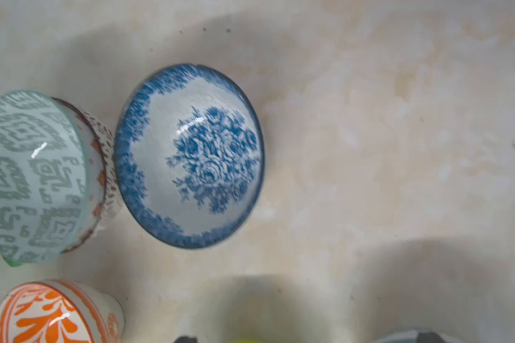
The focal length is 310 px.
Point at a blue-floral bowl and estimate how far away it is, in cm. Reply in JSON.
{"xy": [189, 156], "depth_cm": 25.6}
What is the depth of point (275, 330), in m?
0.26
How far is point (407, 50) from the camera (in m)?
0.22
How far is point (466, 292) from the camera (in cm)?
22.2
